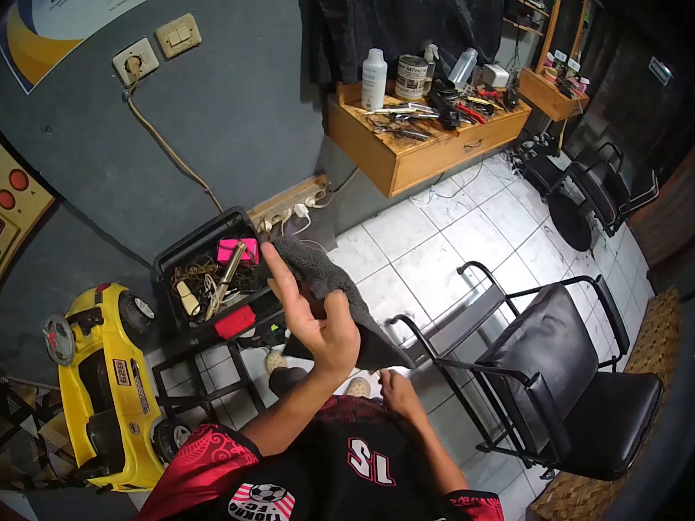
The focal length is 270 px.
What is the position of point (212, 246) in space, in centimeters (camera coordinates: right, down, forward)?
(-45.9, -4.9, 82.5)

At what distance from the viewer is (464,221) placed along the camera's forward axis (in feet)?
5.217

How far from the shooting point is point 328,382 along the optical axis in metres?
0.253

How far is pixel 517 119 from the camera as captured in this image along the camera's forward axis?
2.524 ft

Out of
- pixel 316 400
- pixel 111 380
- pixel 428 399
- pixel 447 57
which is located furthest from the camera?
pixel 428 399

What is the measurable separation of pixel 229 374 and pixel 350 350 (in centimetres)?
125.9

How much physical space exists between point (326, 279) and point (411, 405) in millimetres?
308

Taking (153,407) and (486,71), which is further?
(486,71)

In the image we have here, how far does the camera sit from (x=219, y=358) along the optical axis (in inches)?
49.27

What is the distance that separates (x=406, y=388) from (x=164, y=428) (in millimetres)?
641

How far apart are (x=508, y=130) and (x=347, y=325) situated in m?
1.046

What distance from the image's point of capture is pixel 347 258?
1.506 metres

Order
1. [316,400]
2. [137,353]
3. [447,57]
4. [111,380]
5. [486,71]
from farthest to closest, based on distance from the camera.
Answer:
[486,71] → [447,57] → [137,353] → [111,380] → [316,400]

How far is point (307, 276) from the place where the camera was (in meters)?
0.265

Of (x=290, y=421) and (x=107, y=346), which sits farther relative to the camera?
(x=107, y=346)

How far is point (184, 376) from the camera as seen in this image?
118.9 centimetres

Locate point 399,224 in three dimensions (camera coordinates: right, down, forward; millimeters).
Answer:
(313, -216, 1584)

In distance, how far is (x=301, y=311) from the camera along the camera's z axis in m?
0.241

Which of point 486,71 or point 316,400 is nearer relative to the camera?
point 316,400

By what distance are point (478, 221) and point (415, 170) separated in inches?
42.84

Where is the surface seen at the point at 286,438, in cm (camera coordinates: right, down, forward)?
(-7.3, 22.7, 27.9)

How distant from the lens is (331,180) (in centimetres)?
104.8

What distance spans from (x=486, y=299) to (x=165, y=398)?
71.86 inches
